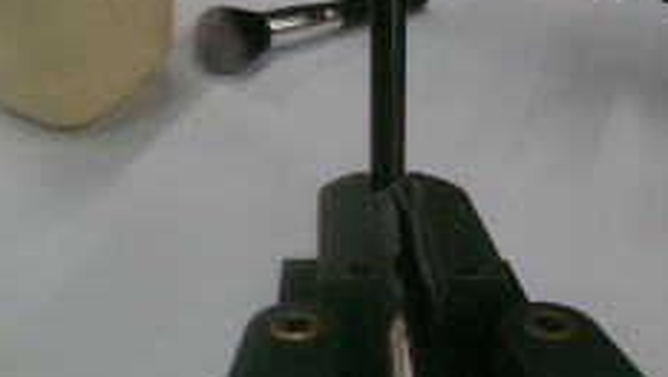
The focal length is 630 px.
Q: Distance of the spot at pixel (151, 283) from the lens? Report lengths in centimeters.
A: 22.7 cm
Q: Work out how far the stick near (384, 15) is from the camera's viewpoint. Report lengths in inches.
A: 4.2 in
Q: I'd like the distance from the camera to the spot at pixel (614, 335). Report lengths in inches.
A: 10.0 in
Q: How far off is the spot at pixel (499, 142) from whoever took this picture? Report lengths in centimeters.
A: 32.7 cm
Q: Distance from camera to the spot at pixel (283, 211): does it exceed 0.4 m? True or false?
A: false
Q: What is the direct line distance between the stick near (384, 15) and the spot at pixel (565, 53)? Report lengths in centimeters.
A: 33.7 cm
